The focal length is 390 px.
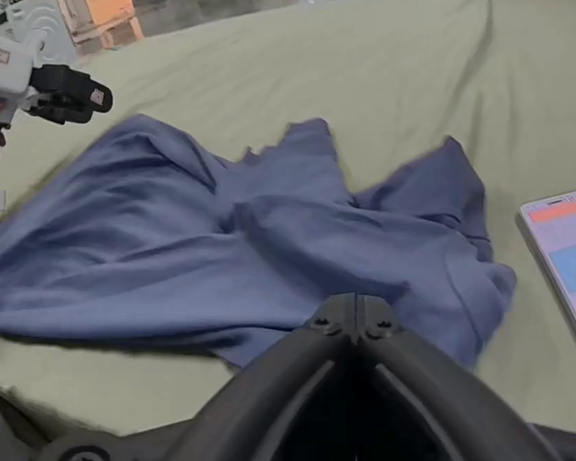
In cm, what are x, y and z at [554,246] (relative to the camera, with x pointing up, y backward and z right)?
(-2.0, -23.4, 18.4)

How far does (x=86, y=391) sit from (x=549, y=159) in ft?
1.398

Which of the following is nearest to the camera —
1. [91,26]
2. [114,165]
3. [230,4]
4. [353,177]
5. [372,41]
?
[353,177]

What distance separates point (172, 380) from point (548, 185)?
325 mm

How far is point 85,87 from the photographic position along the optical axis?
1.323 ft

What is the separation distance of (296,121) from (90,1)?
8.573m

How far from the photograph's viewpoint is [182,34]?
43.29 inches

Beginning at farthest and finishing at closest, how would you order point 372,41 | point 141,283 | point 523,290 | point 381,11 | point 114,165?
point 381,11, point 372,41, point 114,165, point 141,283, point 523,290

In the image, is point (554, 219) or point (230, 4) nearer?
point (554, 219)

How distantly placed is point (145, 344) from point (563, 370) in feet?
0.886

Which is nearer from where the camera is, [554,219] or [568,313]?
[568,313]

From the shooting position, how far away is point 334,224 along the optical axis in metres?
0.254

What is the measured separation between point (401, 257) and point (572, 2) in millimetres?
809

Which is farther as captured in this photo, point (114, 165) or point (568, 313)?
point (114, 165)

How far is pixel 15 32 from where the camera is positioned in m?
2.112

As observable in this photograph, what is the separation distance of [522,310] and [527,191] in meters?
0.119

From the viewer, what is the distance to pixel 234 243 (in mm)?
305

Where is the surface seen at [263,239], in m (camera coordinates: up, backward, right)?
(-0.007, -0.284, -0.017)

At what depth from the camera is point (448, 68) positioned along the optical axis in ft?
1.584

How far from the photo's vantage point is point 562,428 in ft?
0.535

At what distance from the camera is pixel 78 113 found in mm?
426

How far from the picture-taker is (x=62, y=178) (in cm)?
51.1

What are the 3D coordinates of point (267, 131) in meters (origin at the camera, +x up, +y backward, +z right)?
(0.120, -0.474, -0.027)
